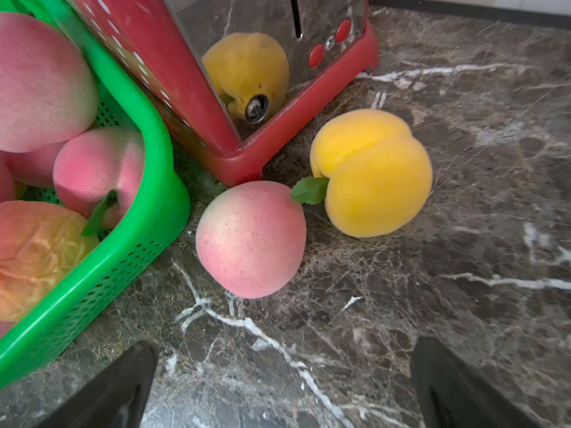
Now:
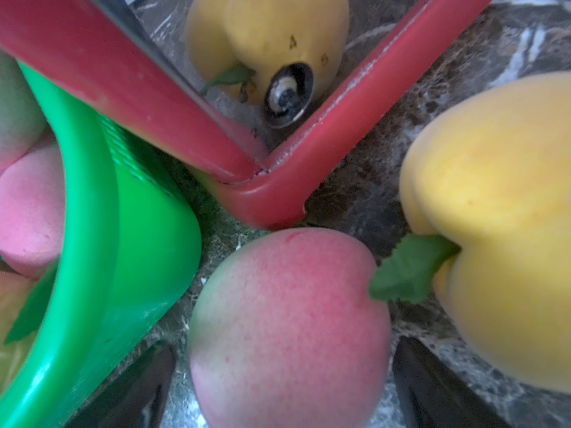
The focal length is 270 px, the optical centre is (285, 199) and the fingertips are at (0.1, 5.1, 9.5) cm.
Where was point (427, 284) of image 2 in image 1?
[317, 196]
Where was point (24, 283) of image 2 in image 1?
[78, 214]
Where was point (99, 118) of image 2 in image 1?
[160, 107]
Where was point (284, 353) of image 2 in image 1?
[254, 217]
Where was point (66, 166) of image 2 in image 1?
[142, 127]
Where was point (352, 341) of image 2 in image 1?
[285, 217]
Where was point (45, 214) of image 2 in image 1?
[103, 166]
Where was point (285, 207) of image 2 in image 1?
[251, 168]
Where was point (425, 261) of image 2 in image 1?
[316, 185]
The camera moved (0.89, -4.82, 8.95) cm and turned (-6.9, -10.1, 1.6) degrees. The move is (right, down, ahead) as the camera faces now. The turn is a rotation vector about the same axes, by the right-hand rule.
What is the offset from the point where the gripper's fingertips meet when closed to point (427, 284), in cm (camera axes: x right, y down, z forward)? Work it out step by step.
Match in image 1: (317, 196)
Lens distortion: small
With the camera's turn undone = (317, 196) rotated by (6.9, 10.1, -1.6) degrees = (367, 161)
Disparity in y = 161 − 284 = -123 px
Pixels from centre = 161 − 199 = -38 px
Depth = (focal length × move down − pixels from centre × move ahead) / disparity = (270 × (-4.82) − (-38) × 8.95) / (-123) = (-1301.4 − (-340.1)) / (-123) = -961.3 / (-123) = 7.8 cm
Right of the camera ≈ 4.1 cm
Down from the camera ≈ 2.3 cm
Offset = (right, down, depth) − fingertips = (4.1, 2.3, 7.8) − (0.1, 5.1, 9.5) = (4.0, -2.8, -1.7) cm
Between the fingers? no
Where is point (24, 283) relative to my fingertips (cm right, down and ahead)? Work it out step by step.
Match in image 1: (78, 214)
Lens distortion: small
With the camera's turn undone = (78, 214) rotated by (6.9, 10.1, -1.6) degrees = (145, 186)
Disparity in x = 145 − 24 = 121 px
Pixels from centre = 145 − 285 = -140 px
Depth = (focal length × move right − pixels from centre × move ahead) / disparity = (270 × 0.89 − (-140) × 8.95) / 121 = (240.3 − (-1253)) / 121 = 1493.3 / 121 = 12.3 cm
Right of the camera ≈ -12.0 cm
Down from the camera ≈ 3.6 cm
Offset = (right, down, depth) − fingertips = (-12.0, 3.6, 12.3) − (0.1, 5.1, 9.5) = (-12.1, -1.5, 2.8) cm
Between the fingers? no
